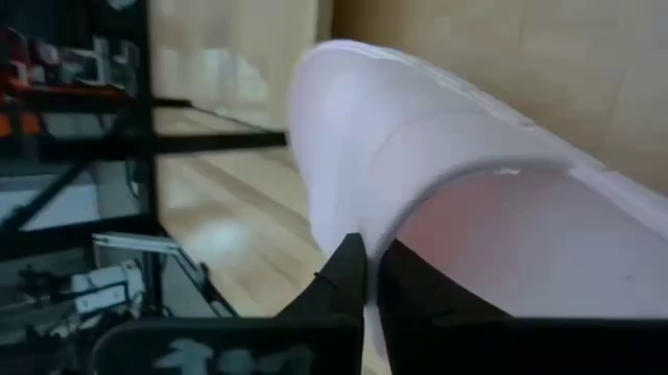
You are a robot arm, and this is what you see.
1. Estimate depth: the spot at pixel <542, 251>.
(A) 138 mm
(B) 206 mm
(C) 93 mm
(D) 62 mm
(A) 138 mm
2. Estimate depth: the spot at pixel <367, 228>.
(A) 202 mm
(B) 99 mm
(B) 99 mm
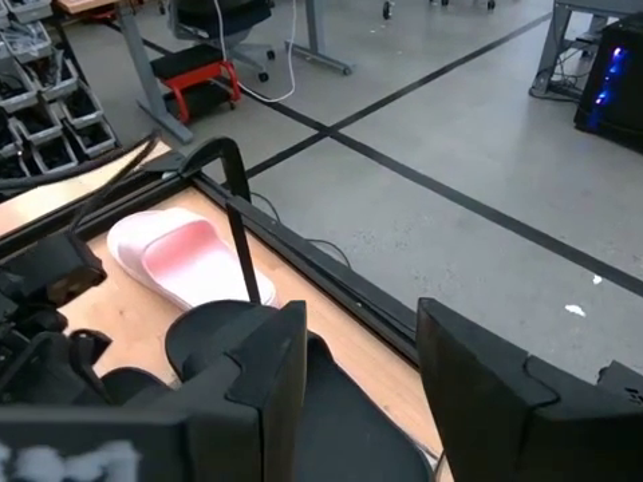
3. Estimate depth: the spot at pixel <608, 299>.
(A) 840 mm
(B) 4205 mm
(C) 1436 mm
(D) 2458 mm
(C) 1436 mm
4. Estimate depth: the spot at pixel <508, 209>.
(A) 3179 mm
(B) 1794 mm
(B) 1794 mm
